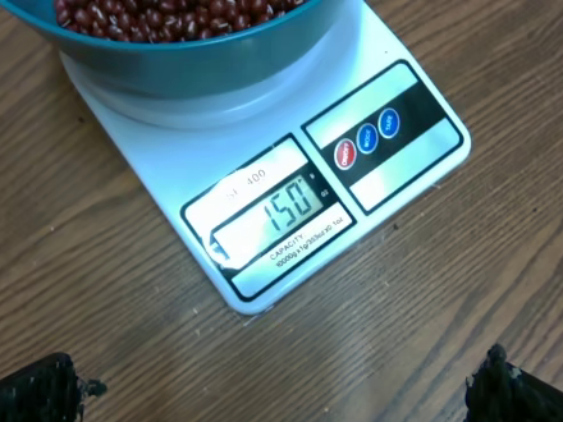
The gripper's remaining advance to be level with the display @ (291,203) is 118 millimetres.
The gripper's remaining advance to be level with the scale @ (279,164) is 129 millimetres.
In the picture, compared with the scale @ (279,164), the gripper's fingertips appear lower.
